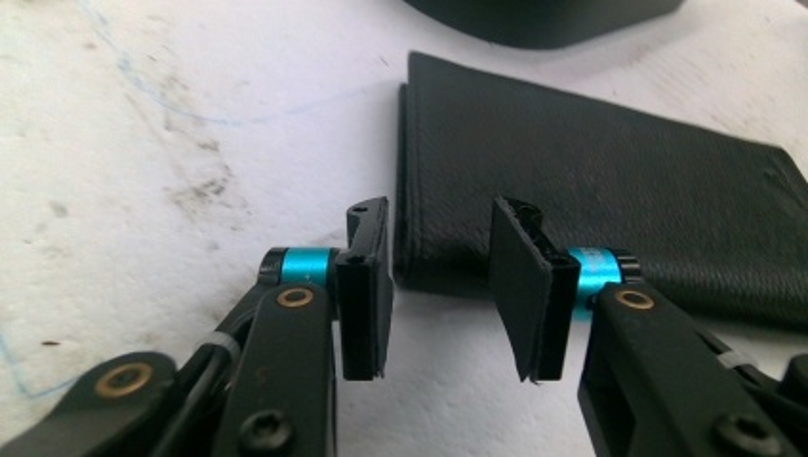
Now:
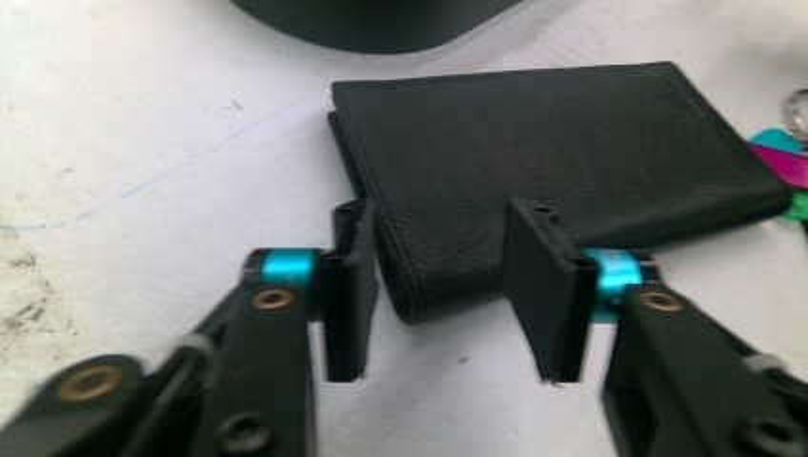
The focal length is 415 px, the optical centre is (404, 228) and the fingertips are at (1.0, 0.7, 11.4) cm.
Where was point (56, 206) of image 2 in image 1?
[235, 108]
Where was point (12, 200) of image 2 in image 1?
[200, 96]
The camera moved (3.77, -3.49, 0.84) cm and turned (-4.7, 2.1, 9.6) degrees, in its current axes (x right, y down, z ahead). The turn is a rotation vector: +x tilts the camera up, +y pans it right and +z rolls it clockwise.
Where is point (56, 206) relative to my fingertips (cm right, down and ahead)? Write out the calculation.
Same point in image 1: (235, 108)
Lens distortion: small
With the camera's turn undone = (235, 108) rotated by (4.7, -2.1, -9.6) degrees = (191, 101)
Parallax in x = 191 - 56 = 135 px
Pixels from centre = 191 - 404 = -213 px
Depth = (focal length * move right - pixels from centre * move ahead) / parallax = (415 * 3.77 - (-213) * 0.84) / 135 = (1564.55 - (-178.92)) / 135 = 1743.47 / 135 = 12.9 cm
Right of the camera: about -11.0 cm
Down from the camera: about -0.7 cm
From the fingertips = (right, down, depth) - fingertips = (-11.0, -0.7, 12.9) - (1.0, 0.7, 11.4) = (-12.0, -1.4, 1.5) cm
Between the fingers? no
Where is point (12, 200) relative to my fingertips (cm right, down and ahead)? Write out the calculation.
Same point in image 1: (200, 96)
Lens distortion: small
With the camera's turn undone = (200, 96) rotated by (4.7, -2.1, -9.6) degrees = (152, 94)
Parallax in x = 152 - 12 = 140 px
Pixels from centre = 152 - 404 = -252 px
Depth = (focal length * move right - pixels from centre * move ahead) / parallax = (415 * 3.77 - (-252) * 0.84) / 140 = (1564.55 - (-211.68)) / 140 = 1776.23 / 140 = 12.7 cm
Right of the camera = (x - centre x) * depth / focal length = (12 - 404) * 12.7 / 415 = -12.0 cm
Down from the camera = (y - centre y) * depth / focal length = (200 - 228) * 12.7 / 415 = -0.9 cm
From the fingertips = (right, down, depth) - fingertips = (-12.0, -0.9, 12.7) - (1.0, 0.7, 11.4) = (-13.0, -1.6, 1.3) cm
Between the fingers? no
